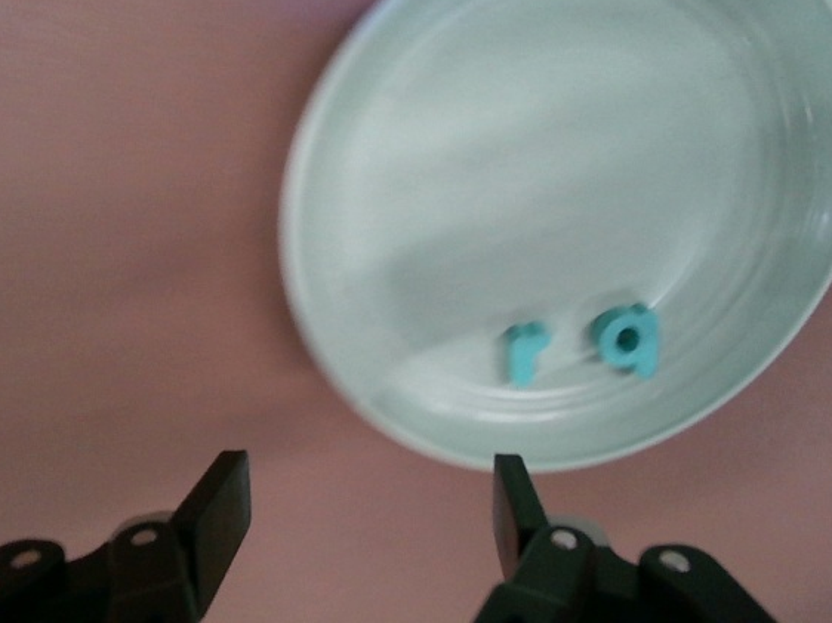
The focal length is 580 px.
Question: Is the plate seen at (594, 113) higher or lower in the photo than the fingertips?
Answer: higher

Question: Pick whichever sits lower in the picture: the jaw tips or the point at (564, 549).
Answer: the point at (564, 549)

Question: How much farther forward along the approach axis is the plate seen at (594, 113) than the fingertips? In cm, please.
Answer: 4.2 centimetres

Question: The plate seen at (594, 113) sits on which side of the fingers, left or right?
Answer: right

